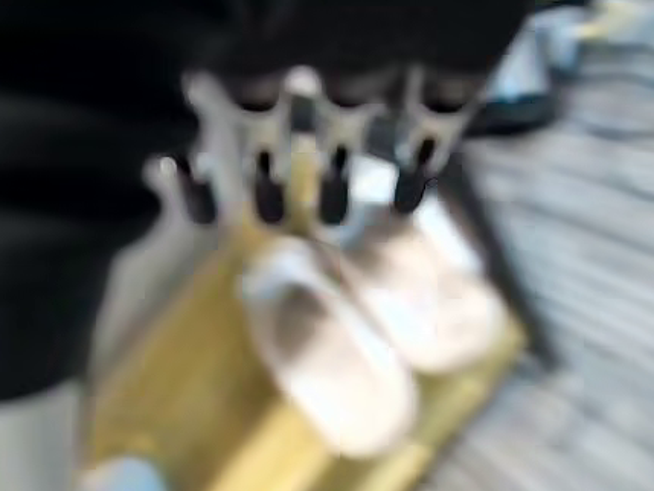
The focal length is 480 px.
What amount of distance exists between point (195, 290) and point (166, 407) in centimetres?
15.5

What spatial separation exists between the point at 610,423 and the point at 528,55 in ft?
2.142

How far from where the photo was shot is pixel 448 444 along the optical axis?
659 millimetres

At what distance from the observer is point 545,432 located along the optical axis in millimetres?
601

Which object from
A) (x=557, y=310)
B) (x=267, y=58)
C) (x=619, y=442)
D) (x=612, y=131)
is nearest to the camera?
(x=267, y=58)

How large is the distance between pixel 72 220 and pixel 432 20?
6.4 cm

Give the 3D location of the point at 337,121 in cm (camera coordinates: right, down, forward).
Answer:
(0.3, -3.1, 12.5)

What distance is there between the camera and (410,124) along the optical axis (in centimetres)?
12.5

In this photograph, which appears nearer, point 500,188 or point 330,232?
point 330,232

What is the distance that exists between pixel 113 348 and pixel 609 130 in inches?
30.97

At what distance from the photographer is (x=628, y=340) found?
60.6cm

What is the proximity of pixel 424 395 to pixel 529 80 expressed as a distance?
0.615m

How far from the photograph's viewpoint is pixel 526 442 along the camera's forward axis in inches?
23.84

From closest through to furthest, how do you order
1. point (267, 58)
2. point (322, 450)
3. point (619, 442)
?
point (267, 58) < point (322, 450) < point (619, 442)

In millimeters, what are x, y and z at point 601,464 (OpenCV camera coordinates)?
(322, 257, 550)

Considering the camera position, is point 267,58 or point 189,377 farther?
point 189,377

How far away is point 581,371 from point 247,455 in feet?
1.429

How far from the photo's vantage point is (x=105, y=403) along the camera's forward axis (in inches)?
21.82

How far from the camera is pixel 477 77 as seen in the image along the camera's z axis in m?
0.099

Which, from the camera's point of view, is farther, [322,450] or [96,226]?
[322,450]

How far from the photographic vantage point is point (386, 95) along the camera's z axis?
0.123 meters

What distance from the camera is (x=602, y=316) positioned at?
0.639 m

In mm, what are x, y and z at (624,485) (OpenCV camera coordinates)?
(336, 271, 527)
